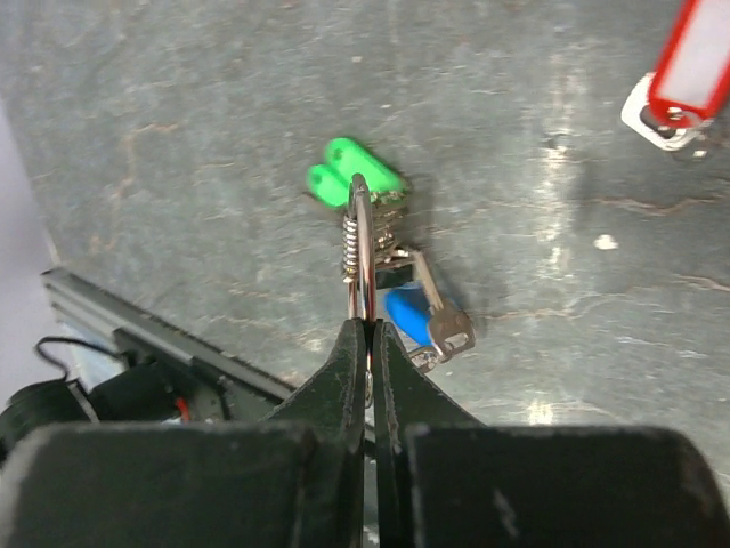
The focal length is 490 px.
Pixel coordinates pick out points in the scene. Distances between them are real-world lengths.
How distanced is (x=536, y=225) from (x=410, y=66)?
86mm

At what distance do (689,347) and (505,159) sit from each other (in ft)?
0.324

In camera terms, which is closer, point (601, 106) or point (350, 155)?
point (601, 106)

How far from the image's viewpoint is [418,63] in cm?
20.7

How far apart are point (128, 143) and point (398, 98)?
0.879 feet

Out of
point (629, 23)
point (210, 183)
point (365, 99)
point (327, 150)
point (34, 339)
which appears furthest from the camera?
point (34, 339)

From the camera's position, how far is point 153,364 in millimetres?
487

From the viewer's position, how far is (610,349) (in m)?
0.197

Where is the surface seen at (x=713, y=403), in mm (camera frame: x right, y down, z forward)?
(130, 48, 178)

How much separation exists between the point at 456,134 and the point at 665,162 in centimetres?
8.0

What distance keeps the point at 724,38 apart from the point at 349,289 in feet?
0.646

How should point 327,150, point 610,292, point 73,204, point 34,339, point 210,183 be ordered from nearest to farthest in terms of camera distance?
point 610,292 → point 327,150 → point 210,183 → point 73,204 → point 34,339

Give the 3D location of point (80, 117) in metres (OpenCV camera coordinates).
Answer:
(-0.247, -0.137, 0.431)

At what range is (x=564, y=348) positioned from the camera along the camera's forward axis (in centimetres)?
21.0

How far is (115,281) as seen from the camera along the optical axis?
1.682 feet

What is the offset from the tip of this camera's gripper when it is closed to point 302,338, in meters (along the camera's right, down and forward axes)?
(-0.044, 0.025, 0.184)

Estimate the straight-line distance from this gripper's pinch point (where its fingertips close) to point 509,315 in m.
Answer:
0.097

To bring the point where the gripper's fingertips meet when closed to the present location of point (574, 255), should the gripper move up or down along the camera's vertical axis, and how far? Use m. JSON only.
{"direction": "up", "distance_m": 0.025}

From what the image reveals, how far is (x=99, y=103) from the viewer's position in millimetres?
400

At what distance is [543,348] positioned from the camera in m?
0.217

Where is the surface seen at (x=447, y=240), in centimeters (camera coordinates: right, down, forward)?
(3.9, -1.6, 22.9)

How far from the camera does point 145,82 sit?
1.140 ft

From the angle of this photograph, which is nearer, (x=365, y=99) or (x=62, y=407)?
(x=365, y=99)

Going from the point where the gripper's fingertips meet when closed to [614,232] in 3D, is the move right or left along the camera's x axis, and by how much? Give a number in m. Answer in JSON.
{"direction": "right", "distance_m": 0.091}

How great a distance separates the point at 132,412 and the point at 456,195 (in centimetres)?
37.8

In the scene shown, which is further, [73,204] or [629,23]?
[73,204]

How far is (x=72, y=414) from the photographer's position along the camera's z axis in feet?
1.335
